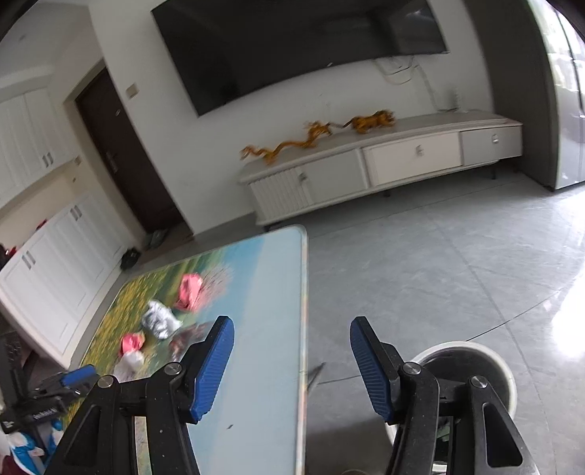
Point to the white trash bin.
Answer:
(490, 364)

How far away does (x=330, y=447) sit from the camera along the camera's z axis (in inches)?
18.03

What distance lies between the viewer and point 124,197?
2189 millimetres

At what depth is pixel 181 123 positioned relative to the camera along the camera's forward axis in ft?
4.21

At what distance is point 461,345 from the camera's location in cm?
34.4

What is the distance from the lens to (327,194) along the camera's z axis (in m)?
1.25

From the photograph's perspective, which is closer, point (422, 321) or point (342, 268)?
point (422, 321)

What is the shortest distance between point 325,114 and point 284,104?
0.785 feet

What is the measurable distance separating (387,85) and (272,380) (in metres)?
1.54

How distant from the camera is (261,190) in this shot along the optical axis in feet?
4.05

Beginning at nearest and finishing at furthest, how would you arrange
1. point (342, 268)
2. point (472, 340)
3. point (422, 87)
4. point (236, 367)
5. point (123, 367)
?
point (236, 367), point (123, 367), point (472, 340), point (342, 268), point (422, 87)

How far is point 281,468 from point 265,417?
61 millimetres

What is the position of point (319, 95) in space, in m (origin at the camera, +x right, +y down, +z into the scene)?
(0.149, -0.807, 1.209)

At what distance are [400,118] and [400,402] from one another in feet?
5.21

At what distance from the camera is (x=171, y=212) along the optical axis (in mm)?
2294

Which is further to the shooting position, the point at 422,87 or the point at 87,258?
the point at 87,258

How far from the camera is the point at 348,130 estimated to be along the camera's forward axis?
128.0 centimetres

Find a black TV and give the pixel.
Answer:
(296, 40)

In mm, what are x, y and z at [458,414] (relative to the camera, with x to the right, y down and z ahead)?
(59, 60, 52)
